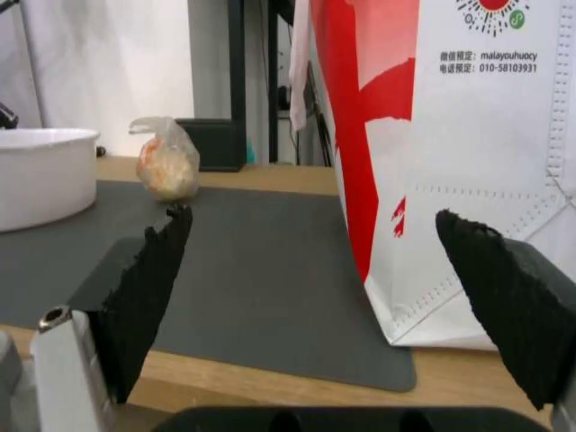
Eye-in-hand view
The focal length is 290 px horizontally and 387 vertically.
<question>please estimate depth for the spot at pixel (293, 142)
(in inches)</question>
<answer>76.9 in</answer>
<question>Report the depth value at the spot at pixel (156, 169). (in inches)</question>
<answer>19.2 in</answer>
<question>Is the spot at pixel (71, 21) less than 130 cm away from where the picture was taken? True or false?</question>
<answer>true</answer>
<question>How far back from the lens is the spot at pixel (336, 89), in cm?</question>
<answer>26.1 cm</answer>
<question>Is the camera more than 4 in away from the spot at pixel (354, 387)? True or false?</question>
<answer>true</answer>
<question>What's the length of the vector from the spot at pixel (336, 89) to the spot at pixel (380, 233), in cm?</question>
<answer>10.4 cm</answer>
